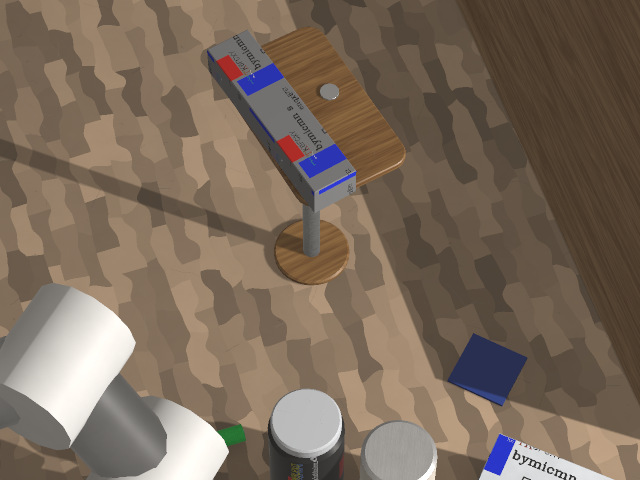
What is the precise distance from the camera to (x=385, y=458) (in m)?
1.914

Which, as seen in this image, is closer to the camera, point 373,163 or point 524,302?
point 373,163

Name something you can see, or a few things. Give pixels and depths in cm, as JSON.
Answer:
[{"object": "tile", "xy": [487, 369], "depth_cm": 208.4}, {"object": "coin", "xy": [329, 91], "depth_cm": 194.2}]

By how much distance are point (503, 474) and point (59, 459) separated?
17.91 inches

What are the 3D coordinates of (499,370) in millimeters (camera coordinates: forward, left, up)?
(2083, -188, -137)

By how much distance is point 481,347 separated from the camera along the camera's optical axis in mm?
2097

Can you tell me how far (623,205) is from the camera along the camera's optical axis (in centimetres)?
260.7

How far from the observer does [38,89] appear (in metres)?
2.275

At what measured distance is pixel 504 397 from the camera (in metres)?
2.067

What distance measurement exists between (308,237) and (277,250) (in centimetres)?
5.3

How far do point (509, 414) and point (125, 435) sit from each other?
45.6 centimetres

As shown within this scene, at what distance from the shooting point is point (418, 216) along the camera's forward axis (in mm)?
2186

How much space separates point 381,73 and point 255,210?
23.4 cm

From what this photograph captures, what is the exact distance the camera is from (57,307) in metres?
1.755

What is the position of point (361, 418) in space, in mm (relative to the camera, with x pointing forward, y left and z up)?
(2058, -43, -185)

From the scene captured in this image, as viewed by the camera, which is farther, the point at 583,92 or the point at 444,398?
the point at 583,92

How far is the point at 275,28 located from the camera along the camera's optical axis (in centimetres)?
232.1

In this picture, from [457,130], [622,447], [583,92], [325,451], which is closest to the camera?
[325,451]
